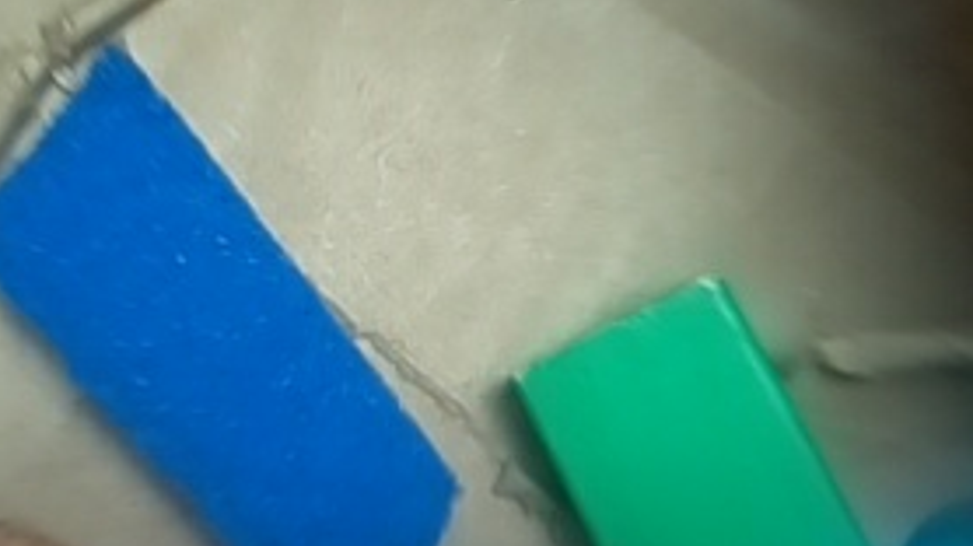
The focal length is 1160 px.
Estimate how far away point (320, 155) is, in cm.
16.0
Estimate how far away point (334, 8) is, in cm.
16.4
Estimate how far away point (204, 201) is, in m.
0.14
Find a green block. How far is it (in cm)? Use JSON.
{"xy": [708, 523], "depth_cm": 14.1}
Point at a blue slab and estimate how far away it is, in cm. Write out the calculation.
Position in the image: (215, 348)
Edges: (117, 436), (309, 283)
Span in the image = √((309 - 117)² + (436 - 283)²) = 246 px
Physical span ≈ 2.9 cm
Depth = focal length · physical span / span in the image = 1160 · 2.9 / 246 = 13.7 cm
